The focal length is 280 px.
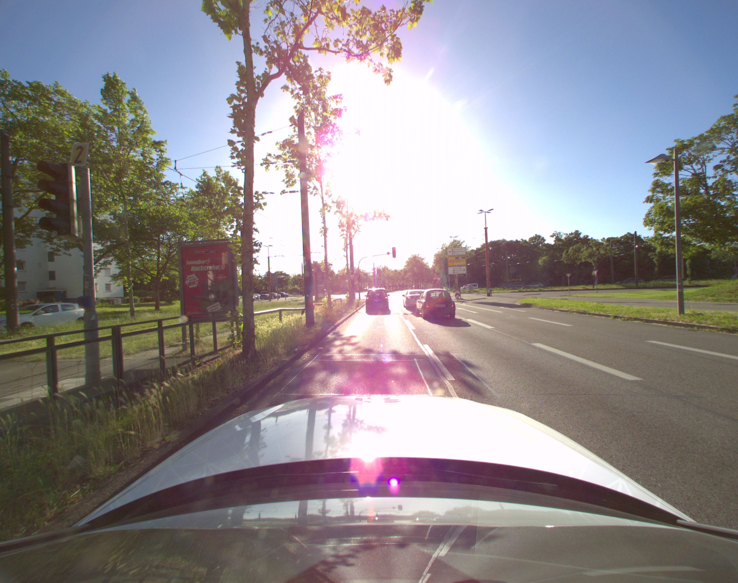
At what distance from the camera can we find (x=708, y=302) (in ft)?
47.7

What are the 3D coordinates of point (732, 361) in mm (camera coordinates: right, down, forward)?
(6780, 1348, 5228)

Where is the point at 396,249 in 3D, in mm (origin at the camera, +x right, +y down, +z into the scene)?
(2275, -4111, 28674)

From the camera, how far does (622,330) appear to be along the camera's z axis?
895 cm

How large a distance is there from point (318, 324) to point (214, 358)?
4.98 meters

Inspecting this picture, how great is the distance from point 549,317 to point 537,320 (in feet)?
5.67

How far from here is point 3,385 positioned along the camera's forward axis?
4.88 m

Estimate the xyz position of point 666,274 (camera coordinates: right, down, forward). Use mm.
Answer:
(66625, -3434, 62879)

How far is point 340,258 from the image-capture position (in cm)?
3265

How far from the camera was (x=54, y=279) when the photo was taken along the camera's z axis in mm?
39874

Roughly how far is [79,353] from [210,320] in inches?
147

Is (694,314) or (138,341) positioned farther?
(694,314)

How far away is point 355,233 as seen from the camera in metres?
24.4

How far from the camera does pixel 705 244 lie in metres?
21.6

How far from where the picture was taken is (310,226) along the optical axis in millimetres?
10606

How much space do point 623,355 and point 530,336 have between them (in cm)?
253

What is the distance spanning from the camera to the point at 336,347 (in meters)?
7.36

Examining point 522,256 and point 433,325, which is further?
point 522,256

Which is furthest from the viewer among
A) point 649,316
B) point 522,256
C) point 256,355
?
point 522,256

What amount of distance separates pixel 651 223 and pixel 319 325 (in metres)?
25.4

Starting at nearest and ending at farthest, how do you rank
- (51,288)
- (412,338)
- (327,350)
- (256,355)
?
(256,355) < (327,350) < (412,338) < (51,288)

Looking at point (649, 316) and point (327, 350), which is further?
point (649, 316)

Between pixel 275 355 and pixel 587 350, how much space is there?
710cm
